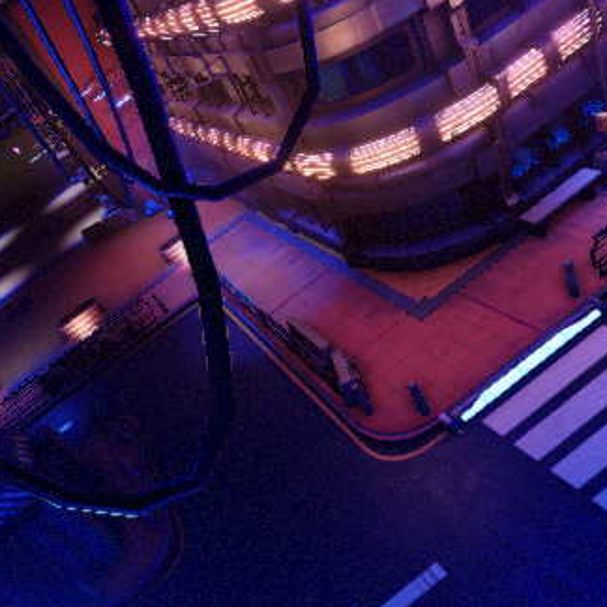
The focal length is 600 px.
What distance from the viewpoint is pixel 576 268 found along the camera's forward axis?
16.7 m

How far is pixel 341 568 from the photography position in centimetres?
1277

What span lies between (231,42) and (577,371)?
14093 mm

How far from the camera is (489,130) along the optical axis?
17.4 m

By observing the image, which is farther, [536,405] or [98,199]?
[98,199]

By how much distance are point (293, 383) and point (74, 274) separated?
22192 millimetres

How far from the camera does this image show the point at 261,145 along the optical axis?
21.4 m

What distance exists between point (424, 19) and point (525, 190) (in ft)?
20.1

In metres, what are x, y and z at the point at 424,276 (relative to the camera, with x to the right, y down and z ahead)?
(3.73, -0.73, 19.47)

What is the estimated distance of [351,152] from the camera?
56.5 feet

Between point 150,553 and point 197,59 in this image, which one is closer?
point 150,553

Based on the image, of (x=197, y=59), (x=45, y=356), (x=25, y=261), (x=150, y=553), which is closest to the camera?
(x=150, y=553)

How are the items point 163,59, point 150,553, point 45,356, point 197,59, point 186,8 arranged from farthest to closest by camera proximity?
1. point 45,356
2. point 163,59
3. point 197,59
4. point 186,8
5. point 150,553

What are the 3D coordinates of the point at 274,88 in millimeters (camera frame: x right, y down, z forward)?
(-931, -6130, 18342)

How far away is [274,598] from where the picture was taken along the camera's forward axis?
12883mm

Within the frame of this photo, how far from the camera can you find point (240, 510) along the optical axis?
15.4 meters

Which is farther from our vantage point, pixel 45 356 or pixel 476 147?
pixel 45 356

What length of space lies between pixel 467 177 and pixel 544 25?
414cm

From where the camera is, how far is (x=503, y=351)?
15.5m

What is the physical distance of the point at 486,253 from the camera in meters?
18.9

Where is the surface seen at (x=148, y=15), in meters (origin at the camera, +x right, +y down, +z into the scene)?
(-5.96, -10.72, 23.75)

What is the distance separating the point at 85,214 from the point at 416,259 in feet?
107

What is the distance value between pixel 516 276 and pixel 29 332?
25.6 meters
